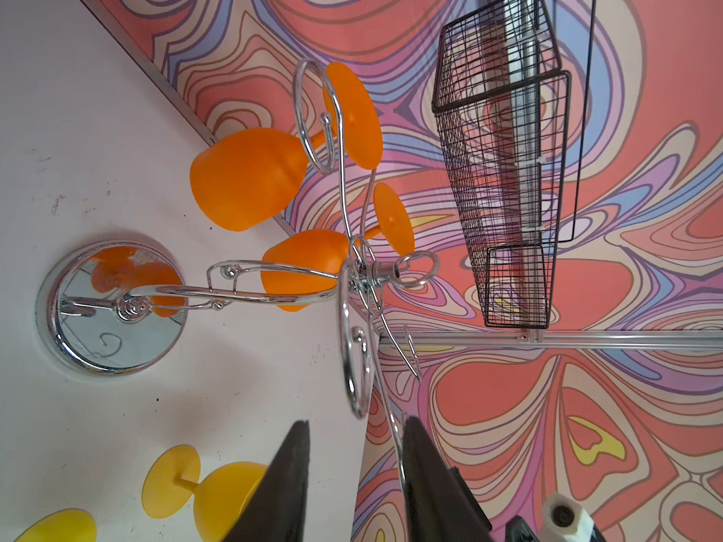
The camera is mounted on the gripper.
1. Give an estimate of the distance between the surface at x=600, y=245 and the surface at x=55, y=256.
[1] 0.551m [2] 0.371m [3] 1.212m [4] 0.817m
[4] 0.817m
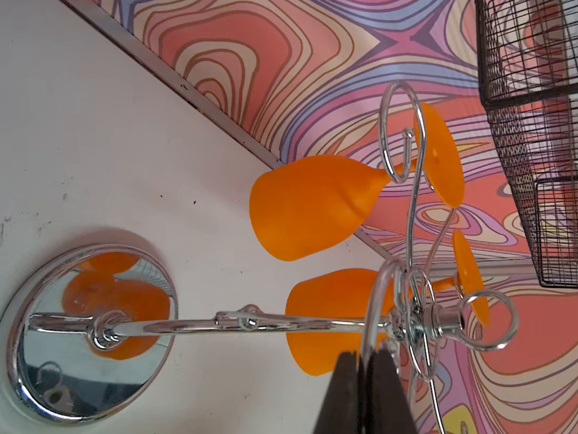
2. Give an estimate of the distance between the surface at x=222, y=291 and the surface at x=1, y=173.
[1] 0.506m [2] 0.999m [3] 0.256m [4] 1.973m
[3] 0.256m
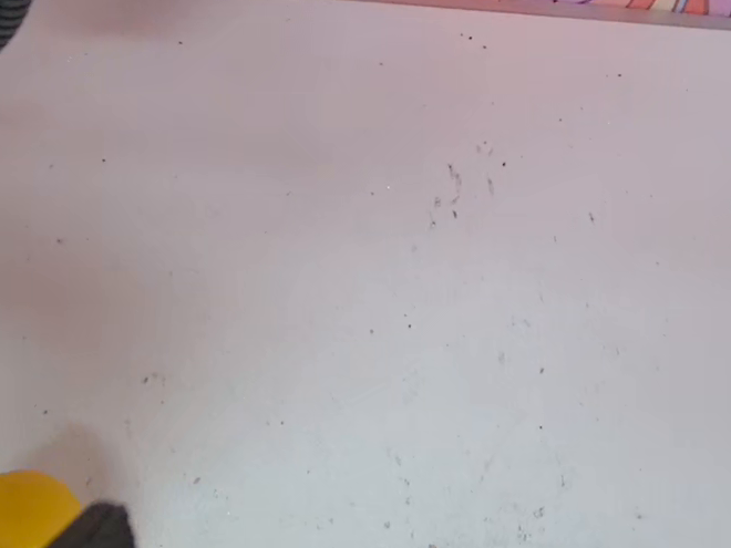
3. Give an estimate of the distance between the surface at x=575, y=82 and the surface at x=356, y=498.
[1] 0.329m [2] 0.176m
[1] 0.329m
